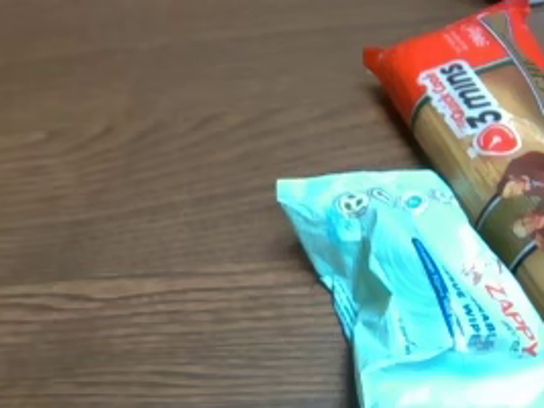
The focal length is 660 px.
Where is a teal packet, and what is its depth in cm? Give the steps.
Position in the image: (461, 366)
Opposite edges: (352, 349), (511, 274)
Size in the image = sqrt((511 - 352)^2 + (349 - 274)^2) = 176 px
Physical size ≈ 6.8 cm
Depth = focal length * physical size / size in the image = 660 * 6.8 / 176 = 25.5 cm
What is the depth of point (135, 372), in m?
0.27
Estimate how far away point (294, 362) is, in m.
0.27
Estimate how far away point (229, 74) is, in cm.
42.5
